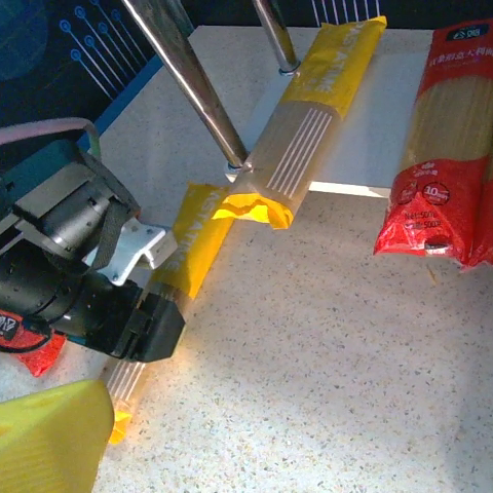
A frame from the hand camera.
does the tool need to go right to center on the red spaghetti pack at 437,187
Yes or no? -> yes
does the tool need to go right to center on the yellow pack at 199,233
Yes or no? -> no
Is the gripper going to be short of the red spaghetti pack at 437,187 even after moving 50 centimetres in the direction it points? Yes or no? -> no
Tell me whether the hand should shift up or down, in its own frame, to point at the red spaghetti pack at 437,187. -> down
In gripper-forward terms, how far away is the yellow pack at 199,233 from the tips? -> 35.8 centimetres
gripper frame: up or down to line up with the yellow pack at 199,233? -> down
